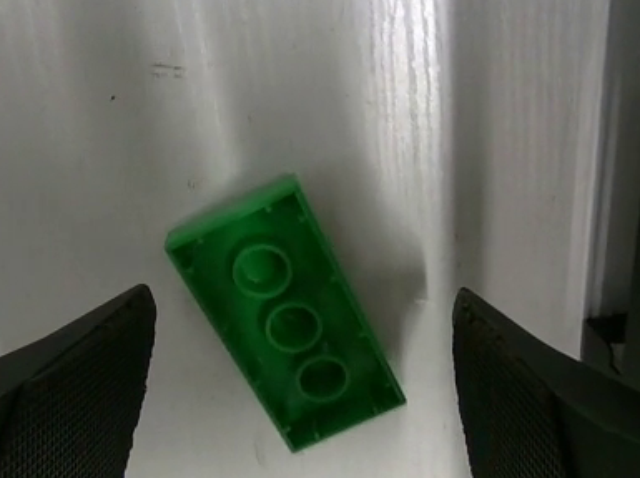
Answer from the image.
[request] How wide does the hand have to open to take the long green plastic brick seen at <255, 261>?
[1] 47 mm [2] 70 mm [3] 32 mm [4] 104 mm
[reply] 3
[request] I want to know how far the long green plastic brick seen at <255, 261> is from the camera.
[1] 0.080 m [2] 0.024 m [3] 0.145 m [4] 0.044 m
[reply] 3
